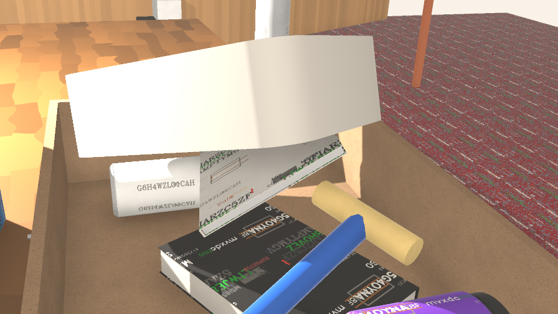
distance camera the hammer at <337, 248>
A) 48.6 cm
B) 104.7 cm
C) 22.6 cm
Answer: A
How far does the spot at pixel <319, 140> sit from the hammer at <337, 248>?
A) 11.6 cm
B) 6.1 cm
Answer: A
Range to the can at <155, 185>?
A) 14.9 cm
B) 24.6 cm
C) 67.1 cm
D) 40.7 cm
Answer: C
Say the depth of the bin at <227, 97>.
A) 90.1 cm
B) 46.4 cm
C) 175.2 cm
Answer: B
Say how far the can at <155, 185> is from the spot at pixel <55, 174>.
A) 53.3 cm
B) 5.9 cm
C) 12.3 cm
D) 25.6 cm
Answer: C
